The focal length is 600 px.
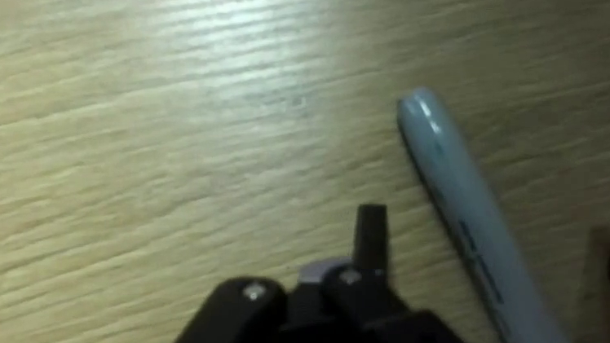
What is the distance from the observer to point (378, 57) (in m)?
0.180

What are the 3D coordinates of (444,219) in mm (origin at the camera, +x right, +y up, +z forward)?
(42, -15, 178)

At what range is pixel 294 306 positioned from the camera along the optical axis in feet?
0.394

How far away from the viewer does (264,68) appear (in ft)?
0.594

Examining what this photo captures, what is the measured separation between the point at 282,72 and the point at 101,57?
0.052 metres

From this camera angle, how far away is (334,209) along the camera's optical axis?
0.589 feet

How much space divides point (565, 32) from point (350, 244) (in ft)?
0.307

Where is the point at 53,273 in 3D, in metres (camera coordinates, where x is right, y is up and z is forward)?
(-0.071, -0.029, 0.182)

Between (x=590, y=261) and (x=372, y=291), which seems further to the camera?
(x=590, y=261)

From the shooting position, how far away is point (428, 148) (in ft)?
0.537

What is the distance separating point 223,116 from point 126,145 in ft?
0.094

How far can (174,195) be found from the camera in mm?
181

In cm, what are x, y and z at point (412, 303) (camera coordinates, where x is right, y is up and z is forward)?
(3.2, -4.0, 17.6)

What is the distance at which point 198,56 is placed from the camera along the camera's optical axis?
7.16 inches

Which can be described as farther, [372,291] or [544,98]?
[544,98]

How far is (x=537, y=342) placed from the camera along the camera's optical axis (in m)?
0.157

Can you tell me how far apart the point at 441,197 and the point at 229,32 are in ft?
0.259

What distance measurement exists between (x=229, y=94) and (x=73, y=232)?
6.0cm

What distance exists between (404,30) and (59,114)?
104 millimetres

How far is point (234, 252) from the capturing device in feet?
0.591

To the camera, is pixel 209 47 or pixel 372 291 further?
pixel 209 47
